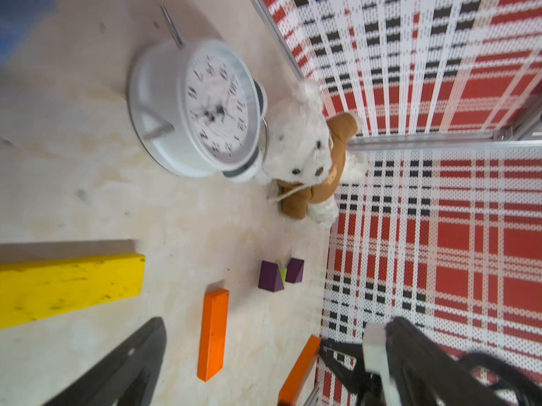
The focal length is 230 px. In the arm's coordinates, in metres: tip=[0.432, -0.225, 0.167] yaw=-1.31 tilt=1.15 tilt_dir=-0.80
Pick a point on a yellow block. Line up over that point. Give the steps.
Yellow block: at (4, 296)
Going straight down, the gripper lands at: (101, 279)
Gap right in the picture ≈ -0.043 m
Gap up in the picture ≈ 0.004 m
Picture right, in the arm's axes = (cos(yaw), sin(yaw)) = (cos(-1.31), sin(-1.31)) = (0.258, -0.966)
Picture up, in the arm's axes = (-sin(yaw), cos(yaw)) = (0.966, 0.258)
Move = gap right × picture right + gap up × picture up = -0.043 × (0.258, -0.966) + 0.004 × (0.966, 0.258) = (-0.007, 0.043) m
Goal = tip + move = (0.432, -0.225) + (-0.007, 0.043) = (0.425, -0.182) m
Length of the move = √((-0.007)² + 0.043²) = 0.044 m
Lined up before the move (within 0.02 m)? 0.044 ≥ 0.02, so no
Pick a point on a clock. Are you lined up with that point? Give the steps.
Clock: at (196, 102)
Going straight down, the gripper lands at: (101, 279)
Gap right in the picture ≈ 0.050 m
Gap up in the picture ≈ 0.124 m
Picture right, in the arm's axes = (cos(yaw), sin(yaw)) = (cos(-1.31), sin(-1.31)) = (0.258, -0.966)
Picture up, in the arm's axes = (-sin(yaw), cos(yaw)) = (0.966, 0.258)
Move = gap right × picture right + gap up × picture up = 0.050 × (0.258, -0.966) + 0.124 × (0.966, 0.258) = (0.133, -0.016) m
Goal = tip + move = (0.432, -0.225) + (0.133, -0.016) = (0.565, -0.241) m
Length of the move = √(0.133² + (-0.016)²) = 0.134 m
Lined up (within 0.02 m)? 0.134 ≥ 0.02, so no
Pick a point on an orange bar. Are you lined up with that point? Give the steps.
Orange bar: at (216, 299)
Going straight down, the gripper lands at: (101, 279)
Gap right in the picture ≈ 0.118 m
Gap up in the picture ≈ -0.056 m
Picture right, in the arm's axes = (cos(yaw), sin(yaw)) = (cos(-1.31), sin(-1.31)) = (0.258, -0.966)
Picture up, in the arm's axes = (-sin(yaw), cos(yaw)) = (0.966, 0.258)
Move = gap right × picture right + gap up × picture up = 0.118 × (0.258, -0.966) + (-0.056) × (0.966, 0.258) = (-0.024, -0.128) m
Goal = tip + move = (0.432, -0.225) + (-0.024, -0.128) = (0.408, -0.353) m
Length of the move = √((-0.024)² + (-0.128)²) = 0.130 m
Lined up (within 0.02 m)? 0.130 ≥ 0.02, so no
